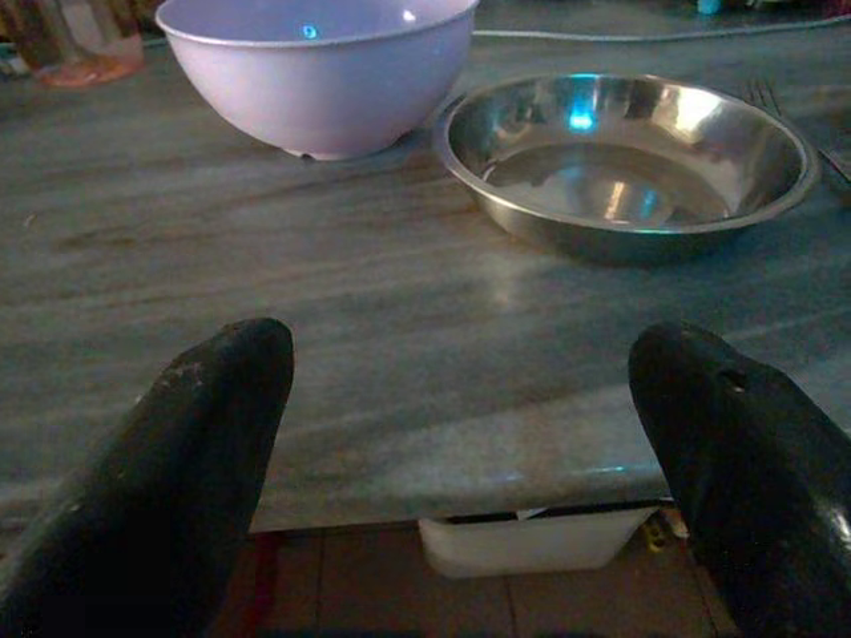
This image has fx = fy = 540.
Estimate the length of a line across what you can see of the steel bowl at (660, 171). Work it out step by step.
True size: about 12.8 cm
Endpoints: (442, 161), (819, 179)
Apparent size = sqrt((819 - 442)^2 + (179 - 161)^2) = 377 px
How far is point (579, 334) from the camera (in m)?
0.17
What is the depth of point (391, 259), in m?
0.20
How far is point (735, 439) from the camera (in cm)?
6.8
